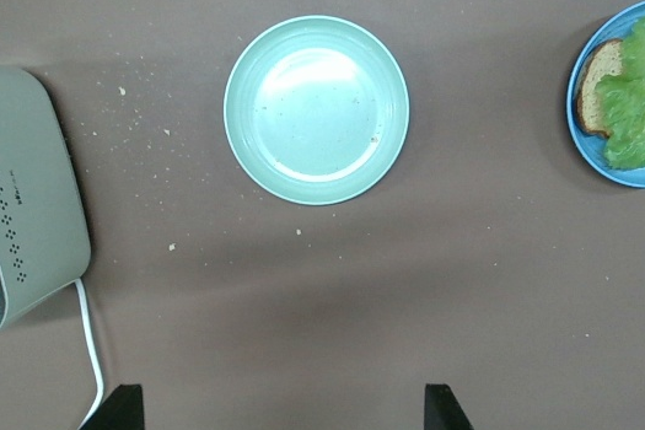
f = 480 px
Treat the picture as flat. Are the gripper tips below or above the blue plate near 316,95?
below
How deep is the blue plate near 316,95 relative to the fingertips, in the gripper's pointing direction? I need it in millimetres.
374 mm
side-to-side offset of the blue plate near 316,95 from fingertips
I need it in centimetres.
right: 1.0 cm
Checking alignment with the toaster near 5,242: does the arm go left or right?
left
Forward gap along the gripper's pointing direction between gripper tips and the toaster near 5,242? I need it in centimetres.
24.0 cm
